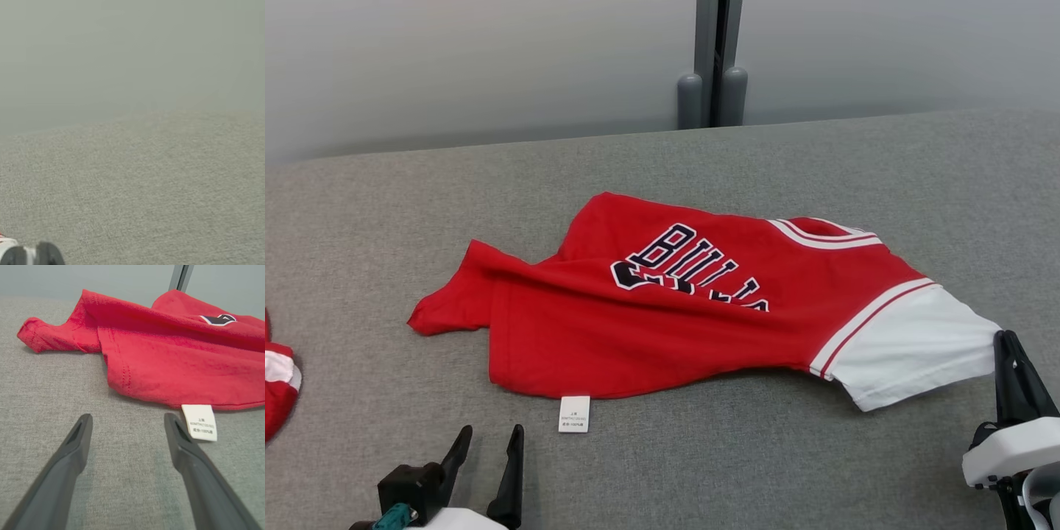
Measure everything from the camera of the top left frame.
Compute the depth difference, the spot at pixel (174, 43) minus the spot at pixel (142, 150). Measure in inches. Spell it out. Fifteen inches
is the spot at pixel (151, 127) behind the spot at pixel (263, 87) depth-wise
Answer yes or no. No
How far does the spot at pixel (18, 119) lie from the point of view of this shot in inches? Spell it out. Twenty-seven inches
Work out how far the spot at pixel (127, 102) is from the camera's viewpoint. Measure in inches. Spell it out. Thirty inches
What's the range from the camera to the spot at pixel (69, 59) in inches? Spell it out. Twenty-seven inches
